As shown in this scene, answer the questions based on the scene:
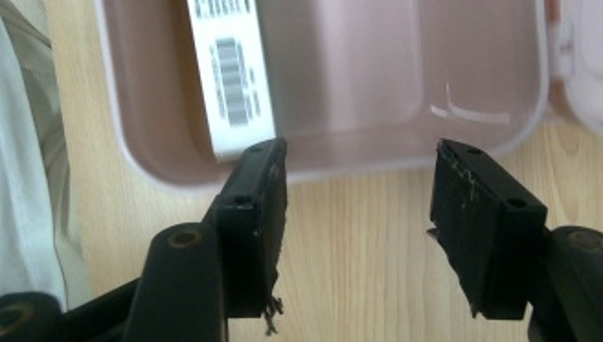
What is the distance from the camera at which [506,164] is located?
274 mm

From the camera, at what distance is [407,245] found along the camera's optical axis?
0.285 metres

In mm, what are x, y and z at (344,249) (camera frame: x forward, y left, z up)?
(286, -31, -55)

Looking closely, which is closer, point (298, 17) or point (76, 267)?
point (298, 17)

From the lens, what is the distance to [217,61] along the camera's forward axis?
17.2 cm

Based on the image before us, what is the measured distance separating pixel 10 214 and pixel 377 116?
27.8 cm

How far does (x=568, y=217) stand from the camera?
28.1 centimetres

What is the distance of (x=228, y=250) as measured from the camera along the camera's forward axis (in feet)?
0.257

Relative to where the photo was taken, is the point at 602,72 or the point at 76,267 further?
the point at 76,267

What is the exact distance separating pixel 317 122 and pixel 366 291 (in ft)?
0.419

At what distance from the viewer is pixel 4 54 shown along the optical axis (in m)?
0.290

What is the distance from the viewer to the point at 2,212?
304mm

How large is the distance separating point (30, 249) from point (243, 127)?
0.244 m

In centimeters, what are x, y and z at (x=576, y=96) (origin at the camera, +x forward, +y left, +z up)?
(14.7, -10.6, 2.9)

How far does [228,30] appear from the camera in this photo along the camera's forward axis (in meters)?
0.170

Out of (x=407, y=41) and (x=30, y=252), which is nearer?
(x=407, y=41)

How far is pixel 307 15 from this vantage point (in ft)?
0.845

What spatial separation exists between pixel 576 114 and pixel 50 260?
0.364m

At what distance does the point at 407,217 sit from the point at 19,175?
28.4 centimetres

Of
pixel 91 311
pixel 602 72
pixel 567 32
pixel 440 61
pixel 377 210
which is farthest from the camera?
pixel 377 210

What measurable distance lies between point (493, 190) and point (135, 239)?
0.859 feet

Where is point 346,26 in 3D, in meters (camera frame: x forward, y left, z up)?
(0.259, -0.030, 0.095)

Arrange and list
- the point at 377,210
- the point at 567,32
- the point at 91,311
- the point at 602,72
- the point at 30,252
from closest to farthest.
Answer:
the point at 91,311 < the point at 567,32 < the point at 602,72 < the point at 377,210 < the point at 30,252
